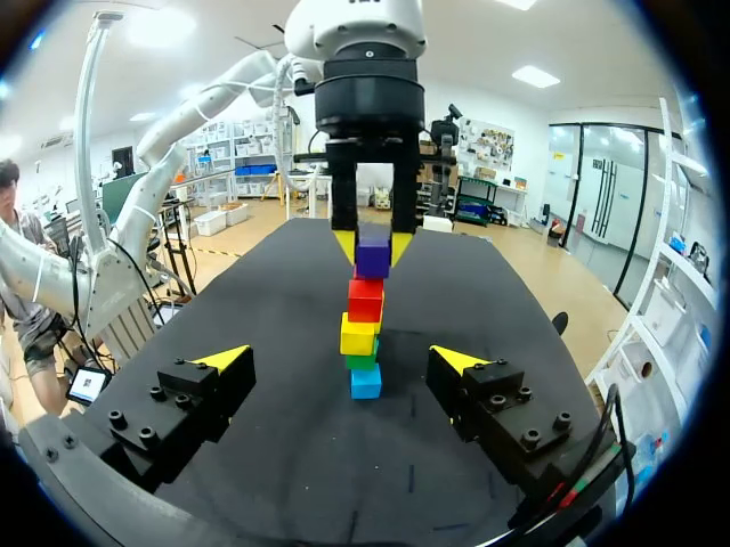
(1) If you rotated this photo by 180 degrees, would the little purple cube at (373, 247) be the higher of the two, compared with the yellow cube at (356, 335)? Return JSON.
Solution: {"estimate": "no"}
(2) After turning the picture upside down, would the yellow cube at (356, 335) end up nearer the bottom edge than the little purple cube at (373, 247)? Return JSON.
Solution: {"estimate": "no"}
